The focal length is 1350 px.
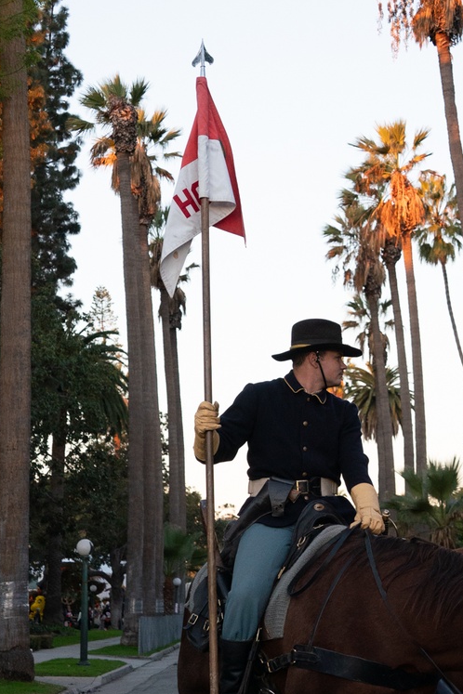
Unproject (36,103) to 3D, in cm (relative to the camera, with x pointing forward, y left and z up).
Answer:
(5453, 776, 973)

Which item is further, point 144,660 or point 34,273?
point 34,273

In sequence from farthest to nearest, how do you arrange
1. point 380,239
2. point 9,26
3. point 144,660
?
point 380,239
point 144,660
point 9,26

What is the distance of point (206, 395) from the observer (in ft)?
23.6

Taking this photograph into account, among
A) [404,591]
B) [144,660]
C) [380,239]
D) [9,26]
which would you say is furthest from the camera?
[380,239]

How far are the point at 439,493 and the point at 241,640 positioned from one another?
37.9 metres

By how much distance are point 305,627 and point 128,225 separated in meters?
39.1

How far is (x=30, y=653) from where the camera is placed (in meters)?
23.3

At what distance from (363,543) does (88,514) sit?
6360 cm

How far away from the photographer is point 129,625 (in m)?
43.0

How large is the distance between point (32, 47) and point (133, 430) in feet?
64.3

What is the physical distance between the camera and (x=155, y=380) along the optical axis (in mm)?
45503

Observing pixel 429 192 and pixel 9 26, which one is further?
pixel 429 192

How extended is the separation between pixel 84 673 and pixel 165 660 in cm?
921

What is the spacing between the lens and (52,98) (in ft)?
198

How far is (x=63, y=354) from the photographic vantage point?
43.6 m

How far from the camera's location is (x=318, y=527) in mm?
6175

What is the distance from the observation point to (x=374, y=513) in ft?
20.5

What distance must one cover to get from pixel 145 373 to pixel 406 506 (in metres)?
9.72

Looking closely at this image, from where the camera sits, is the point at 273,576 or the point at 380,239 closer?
the point at 273,576

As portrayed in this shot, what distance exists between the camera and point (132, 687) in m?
25.0

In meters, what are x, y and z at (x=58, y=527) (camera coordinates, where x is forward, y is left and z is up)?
(55.63, 7.05, -7.36)

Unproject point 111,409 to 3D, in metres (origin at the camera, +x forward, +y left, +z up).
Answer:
(59.30, 5.23, -2.72)
